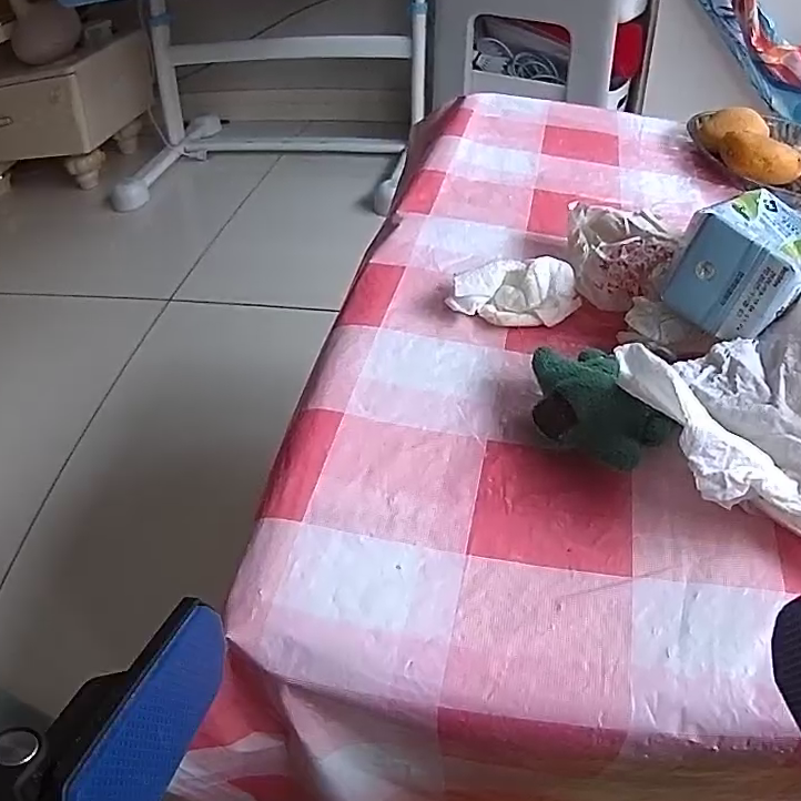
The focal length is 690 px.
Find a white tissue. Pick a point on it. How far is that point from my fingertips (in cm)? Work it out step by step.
Where the fingertips would meet: pixel (493, 590), depth ≈ 13.1 cm
White tissue: pixel (508, 294), depth ≈ 30.9 cm
Forward = object depth − fingertip depth = 30.9 − 13.1 = 17.8 cm
Right of the fingertips ≈ 0.7 cm
Down from the fingertips ≈ -8.8 cm
Distance = √(forward² + right² + down²) = √(17.8² + 0.7² + (-8.8)²) = 19.9 cm
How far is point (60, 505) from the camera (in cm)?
71.0
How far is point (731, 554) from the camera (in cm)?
22.8
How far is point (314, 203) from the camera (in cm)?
122.8
